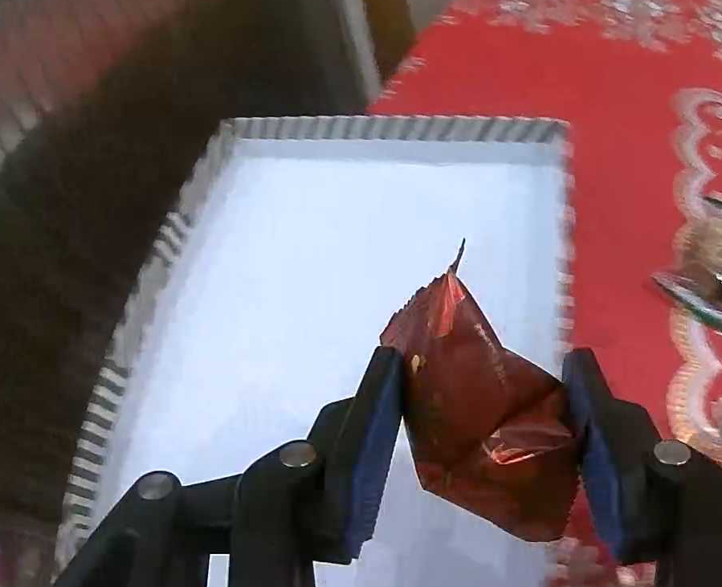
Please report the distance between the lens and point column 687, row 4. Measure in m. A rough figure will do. 0.34 metres
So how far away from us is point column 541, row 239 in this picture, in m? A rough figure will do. 0.25 metres
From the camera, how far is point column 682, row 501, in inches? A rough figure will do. 2 inches
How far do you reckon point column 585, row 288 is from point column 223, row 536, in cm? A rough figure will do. 22 centimetres
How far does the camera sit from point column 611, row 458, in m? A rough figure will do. 0.07 metres
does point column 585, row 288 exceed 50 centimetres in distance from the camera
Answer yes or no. no
